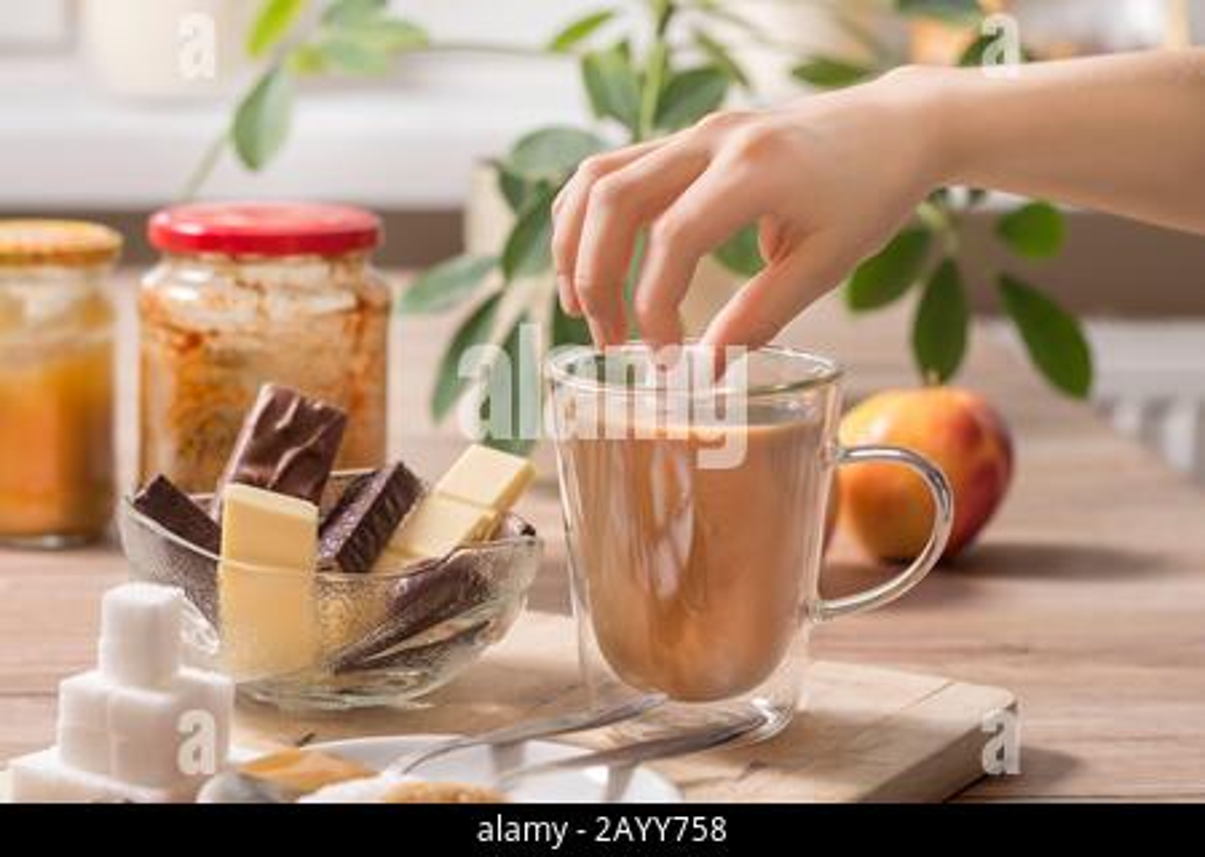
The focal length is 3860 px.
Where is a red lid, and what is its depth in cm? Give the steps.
Position in the image: (263, 228)
Edge pixels: (148, 228), (378, 228)
Apparent size = 378 - 148 = 230 px
True size ≈ 8.1 cm
Distance = focal length · true size / apparent size = 3860 · 8.1 / 230 = 135.9 cm
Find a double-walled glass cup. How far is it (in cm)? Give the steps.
Position in the image: (705, 526)
Edge pixels: (684, 349), (748, 735)
Apparent size = √((748 - 684)² + (735 - 349)²) = 391 px
True size ≈ 11.5 cm
Distance = focal length · true size / apparent size = 3860 · 11.5 / 391 = 113.5 cm
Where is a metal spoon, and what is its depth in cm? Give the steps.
Position in the image: (499, 737)
Edge pixels: (204, 802), (660, 700)
Apparent size = √((660 - 204)² + (802 - 700)²) = 467 px
True size ≈ 12.4 cm
Distance = focal length · true size / apparent size = 3860 · 12.4 / 467 = 102.5 cm
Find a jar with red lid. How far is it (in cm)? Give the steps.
Position in the image: (258, 328)
Edge pixels: (140, 470), (368, 212)
Apparent size = √((368 - 140)² + (470 - 212)²) = 344 px
True size ≈ 12.0 cm
Distance = focal length · true size / apparent size = 3860 · 12.0 / 344 = 134.7 cm
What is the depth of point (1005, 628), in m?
1.306
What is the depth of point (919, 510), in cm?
137.0
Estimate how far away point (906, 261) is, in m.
1.551
